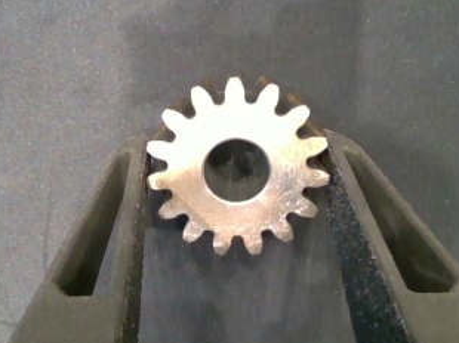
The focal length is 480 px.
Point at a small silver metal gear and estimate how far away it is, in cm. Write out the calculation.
Position in the image: (239, 119)
Opposite edges: (234, 77), (241, 238)
Size in pixels = sqrt((241 - 234)^2 + (238 - 77)^2) = 161 px
True size ≈ 3.9 cm
Distance from the camera = focal length * true size / size in pixels = 480 * 3.9 / 161 = 11.6 cm
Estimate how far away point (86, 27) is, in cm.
13.1
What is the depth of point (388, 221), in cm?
9.5
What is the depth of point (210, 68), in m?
0.130
